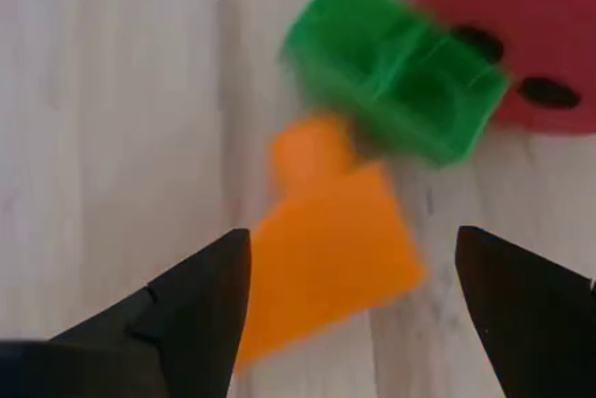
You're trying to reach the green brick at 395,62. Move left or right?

right

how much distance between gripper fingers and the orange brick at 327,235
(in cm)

0.9 centimeters

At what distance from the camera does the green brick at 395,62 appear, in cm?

12.2 centimeters

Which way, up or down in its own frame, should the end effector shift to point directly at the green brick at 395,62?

up

